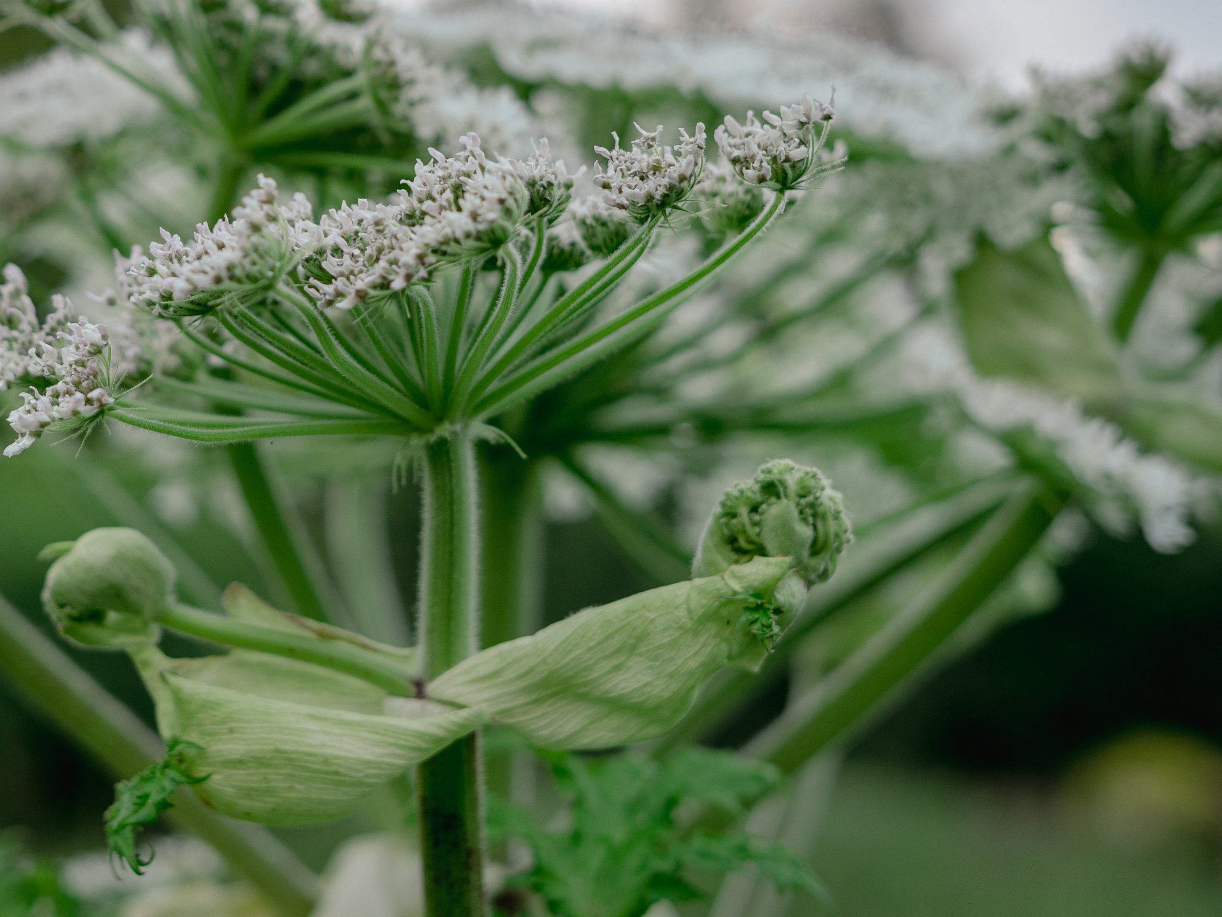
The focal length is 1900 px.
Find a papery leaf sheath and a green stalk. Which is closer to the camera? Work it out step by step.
Papery leaf sheath: pixel (619, 660), depth ≈ 43.9 cm
Green stalk: pixel (510, 586), depth ≈ 64.0 cm
Comparison: 43.9 < 64.0
Closer: papery leaf sheath
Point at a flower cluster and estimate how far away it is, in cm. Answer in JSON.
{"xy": [259, 29], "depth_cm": 55.4}
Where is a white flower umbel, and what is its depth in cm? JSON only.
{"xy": [724, 69], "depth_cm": 60.2}
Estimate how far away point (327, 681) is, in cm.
46.6
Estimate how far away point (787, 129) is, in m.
0.424
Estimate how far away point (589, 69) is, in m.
0.602
